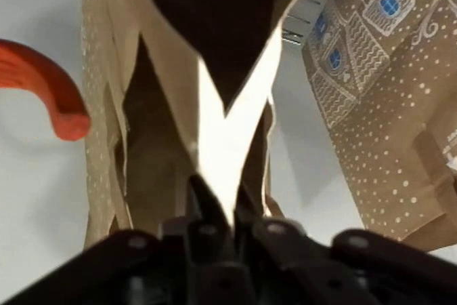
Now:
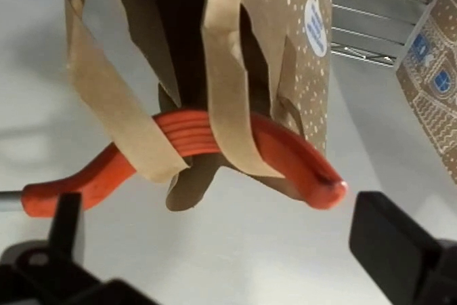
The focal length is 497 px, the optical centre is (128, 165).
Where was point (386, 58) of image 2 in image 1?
[295, 36]
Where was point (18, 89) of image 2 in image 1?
out of view
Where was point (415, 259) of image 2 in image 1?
on the gripper
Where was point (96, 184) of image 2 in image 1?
out of view
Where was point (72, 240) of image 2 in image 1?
on the gripper
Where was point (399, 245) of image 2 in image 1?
on the gripper
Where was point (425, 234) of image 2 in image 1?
on the gripper
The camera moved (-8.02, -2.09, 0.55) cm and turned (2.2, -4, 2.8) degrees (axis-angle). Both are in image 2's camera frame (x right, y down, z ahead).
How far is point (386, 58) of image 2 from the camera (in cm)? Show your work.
Same point in image 1: (295, 36)
Lens distortion: small
With the camera's turn undone = (295, 36) rotated by (-2.2, 4, -2.8) degrees = (327, 44)
Parallax in x = 327 - 386 = -59 px
Pixels from centre = 327 - 128 = 199 px
Depth = (focal length * move right - pixels from centre * move ahead) / parallax = (497 * (-8.02) - 199 * 0.55) / (-59) = (-3985.94 - 109.45) / (-59) = -4095.39 / (-59) = 69.4 cm
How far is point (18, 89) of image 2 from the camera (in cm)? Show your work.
Same point in image 1: out of view, so can't triangulate
Depth by eye ~ 61.2 cm
